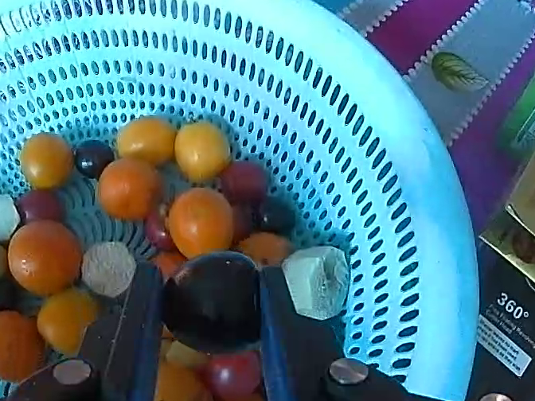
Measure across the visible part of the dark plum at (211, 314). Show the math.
Physical span ≈ 2.5 cm
Edge pixels: (209, 254), (213, 355)
Span in the image = √((213 − 209)² + (355 − 254)²) = 101 px
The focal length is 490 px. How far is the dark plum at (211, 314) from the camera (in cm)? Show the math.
Depth = focal length × physical span ÷ span in the image = 490 × 2.5 ÷ 101 = 12.1 cm
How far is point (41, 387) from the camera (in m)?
0.069
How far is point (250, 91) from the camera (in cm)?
28.5
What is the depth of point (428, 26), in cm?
36.1
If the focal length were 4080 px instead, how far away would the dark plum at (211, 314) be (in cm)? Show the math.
Depth = focal length × physical span ÷ span in the image = 4080 × 2.5 ÷ 101 = 101.0 cm
